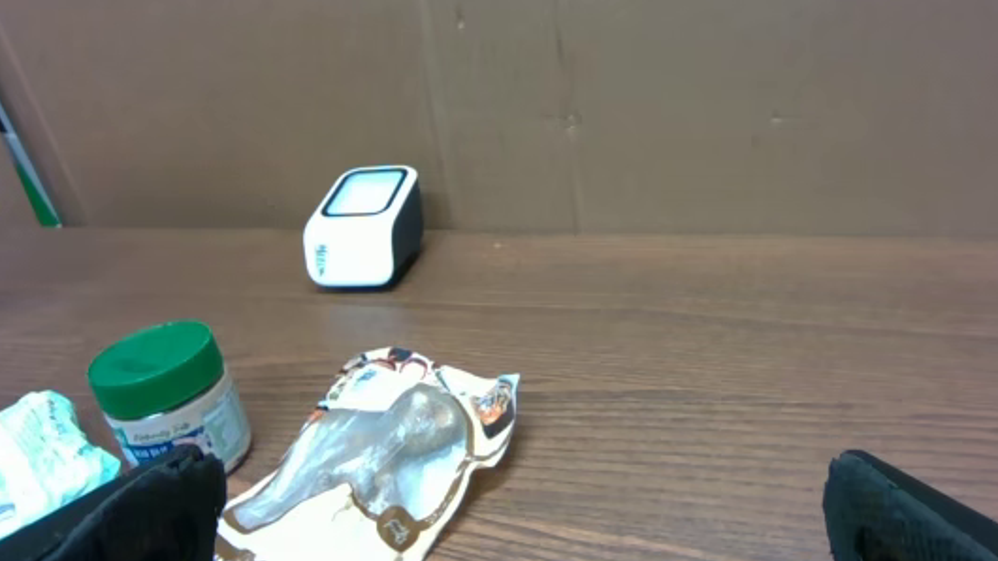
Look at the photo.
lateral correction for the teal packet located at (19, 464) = left
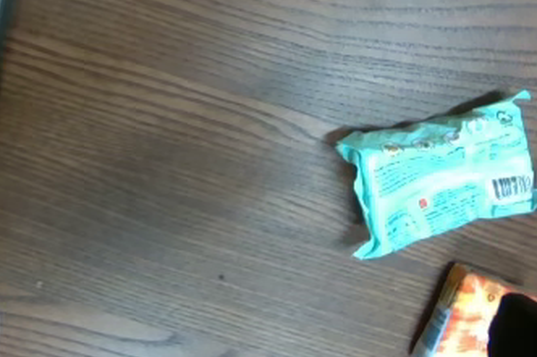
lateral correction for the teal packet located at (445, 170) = right
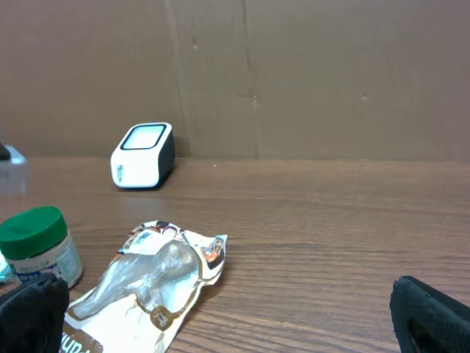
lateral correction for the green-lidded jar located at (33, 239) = left
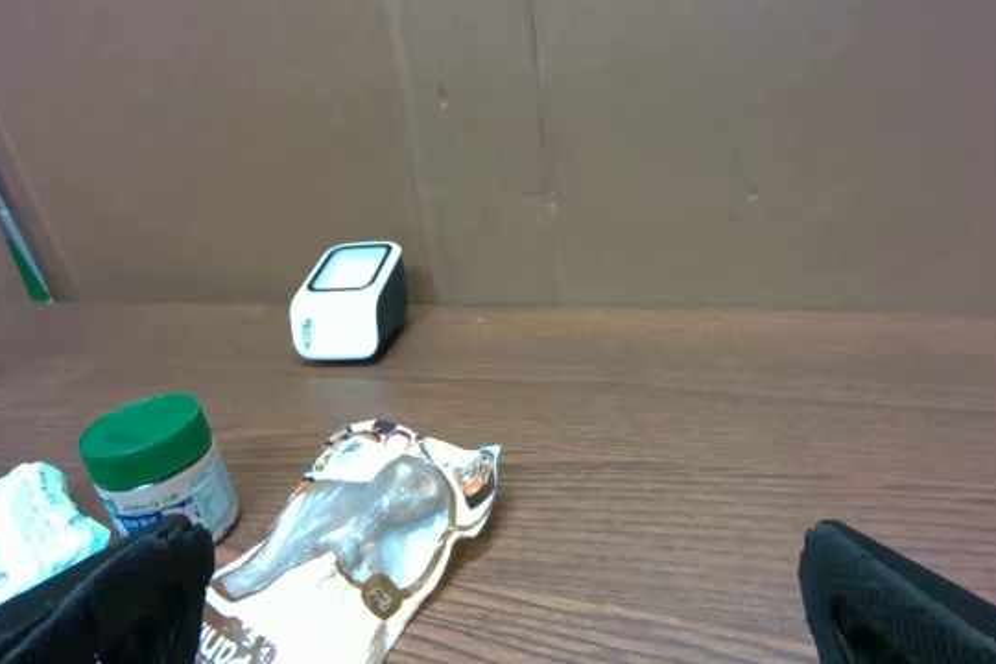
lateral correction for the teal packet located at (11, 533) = left
